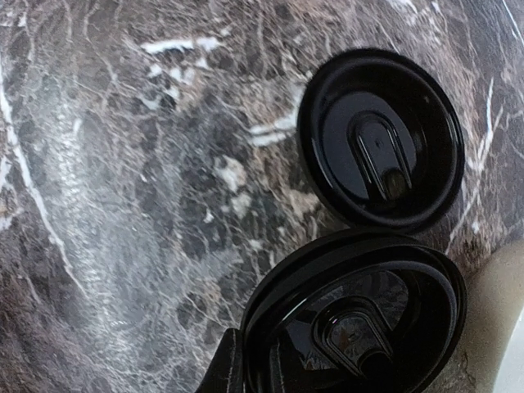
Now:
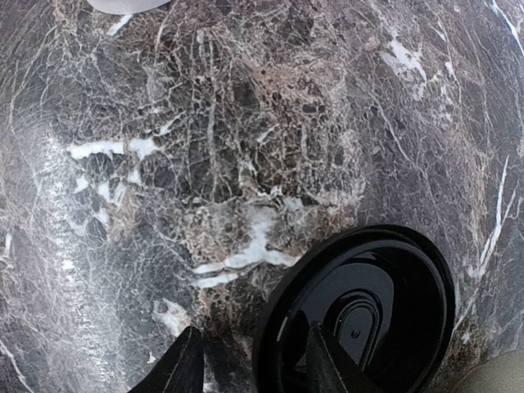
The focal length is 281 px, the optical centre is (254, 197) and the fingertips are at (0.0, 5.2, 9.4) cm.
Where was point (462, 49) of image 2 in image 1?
out of view
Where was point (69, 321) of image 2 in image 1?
[131, 188]
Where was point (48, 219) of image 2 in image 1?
[121, 100]
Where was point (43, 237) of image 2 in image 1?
[115, 115]
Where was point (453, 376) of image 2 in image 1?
[469, 267]
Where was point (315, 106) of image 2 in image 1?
[334, 22]
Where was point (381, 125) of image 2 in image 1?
[383, 39]
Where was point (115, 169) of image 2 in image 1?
[186, 58]
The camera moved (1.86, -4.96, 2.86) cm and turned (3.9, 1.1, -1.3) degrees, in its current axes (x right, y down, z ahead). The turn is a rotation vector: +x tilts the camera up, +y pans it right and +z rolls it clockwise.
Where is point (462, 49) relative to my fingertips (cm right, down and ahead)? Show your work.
Match in image 1: out of view, so can't triangulate
Depth ≈ 12.4 cm
Right of the camera ≈ 12.9 cm
Down from the camera ≈ -9.1 cm
From the fingertips = (right, down, depth) − fingertips = (12.9, -9.1, 12.4) − (0.0, 5.2, 9.4) = (12.9, -14.3, 3.0) cm
Would the fingertips close on that exact spot? no
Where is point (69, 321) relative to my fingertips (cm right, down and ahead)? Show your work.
Match in image 1: (131, 188)
Lens distortion: too large to triangulate
Depth ≈ 9.3 cm
Right of the camera ≈ -7.8 cm
Down from the camera ≈ 5.3 cm
From the fingertips = (right, down, depth) − fingertips = (-7.8, 5.3, 9.3) − (0.0, 5.2, 9.4) = (-7.8, 0.1, -0.1) cm
Would the fingertips close on that exact spot? no
